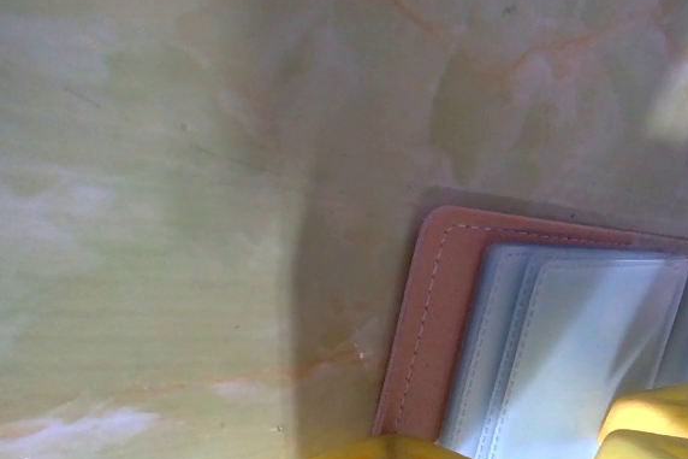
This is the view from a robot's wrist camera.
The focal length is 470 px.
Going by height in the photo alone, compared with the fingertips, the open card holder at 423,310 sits higher.
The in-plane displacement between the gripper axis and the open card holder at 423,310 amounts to 0.6 cm to the right and 2.5 cm up.
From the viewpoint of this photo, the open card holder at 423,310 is 8.7 cm away.
